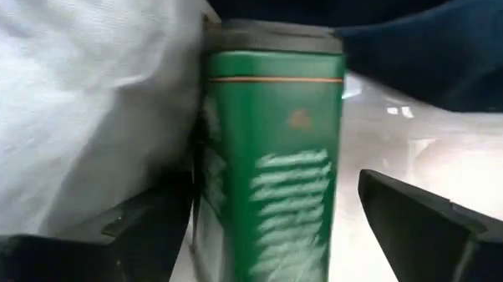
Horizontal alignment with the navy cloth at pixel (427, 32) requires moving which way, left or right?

Confirmed: right.

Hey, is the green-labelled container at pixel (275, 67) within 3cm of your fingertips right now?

Nope.

